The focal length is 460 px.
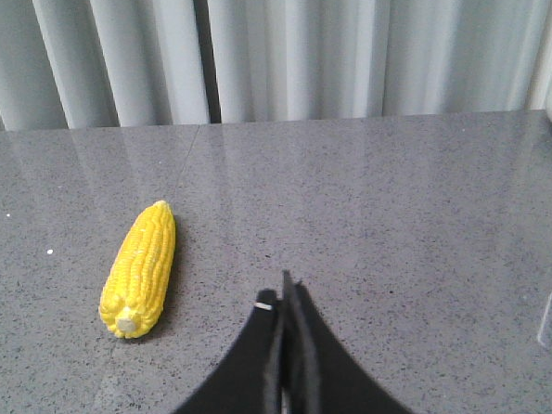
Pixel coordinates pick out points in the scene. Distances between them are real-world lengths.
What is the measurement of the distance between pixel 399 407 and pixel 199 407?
0.095 ft

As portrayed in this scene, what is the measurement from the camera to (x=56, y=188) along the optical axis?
0.603 m

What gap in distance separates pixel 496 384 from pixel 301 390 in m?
0.320

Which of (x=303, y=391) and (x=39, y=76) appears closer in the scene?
(x=303, y=391)

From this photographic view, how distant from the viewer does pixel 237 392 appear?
0.234 ft

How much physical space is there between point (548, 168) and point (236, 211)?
408 mm

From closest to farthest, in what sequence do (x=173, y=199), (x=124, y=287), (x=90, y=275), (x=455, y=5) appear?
1. (x=124, y=287)
2. (x=90, y=275)
3. (x=173, y=199)
4. (x=455, y=5)

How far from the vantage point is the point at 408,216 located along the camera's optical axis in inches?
20.36

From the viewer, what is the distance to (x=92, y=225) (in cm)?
52.6

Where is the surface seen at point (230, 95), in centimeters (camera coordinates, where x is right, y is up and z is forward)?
(-7.5, 18.6, 75.6)

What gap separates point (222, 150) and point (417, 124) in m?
0.316

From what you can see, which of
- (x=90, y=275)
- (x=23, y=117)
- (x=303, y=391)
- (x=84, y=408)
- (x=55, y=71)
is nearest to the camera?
(x=303, y=391)

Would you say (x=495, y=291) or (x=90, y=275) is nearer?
(x=495, y=291)

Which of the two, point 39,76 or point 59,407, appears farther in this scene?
point 39,76

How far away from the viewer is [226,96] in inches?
29.76

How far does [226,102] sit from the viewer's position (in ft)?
2.504

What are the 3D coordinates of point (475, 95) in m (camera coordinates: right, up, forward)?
(0.337, 0.189, 0.773)

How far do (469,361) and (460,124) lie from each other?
0.473m

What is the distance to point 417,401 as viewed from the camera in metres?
0.326

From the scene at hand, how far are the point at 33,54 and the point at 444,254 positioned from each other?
0.681 m

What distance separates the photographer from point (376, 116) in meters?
0.782

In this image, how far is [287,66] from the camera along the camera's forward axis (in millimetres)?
725

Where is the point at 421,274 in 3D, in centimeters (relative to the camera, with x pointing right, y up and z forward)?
(13.8, -6.4, 43.6)
